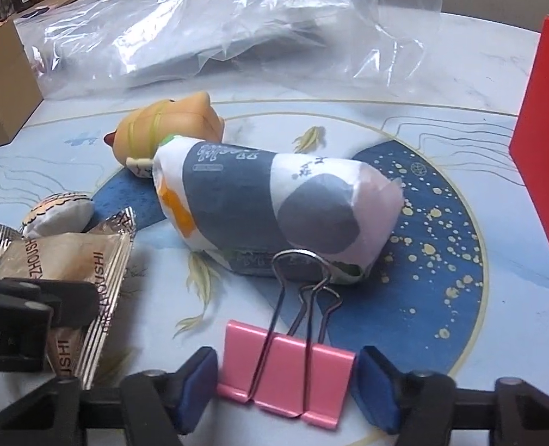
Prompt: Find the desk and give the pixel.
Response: [462, 69]

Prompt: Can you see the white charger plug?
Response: no

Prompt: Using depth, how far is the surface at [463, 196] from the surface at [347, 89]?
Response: Best guess: 14.7 cm.

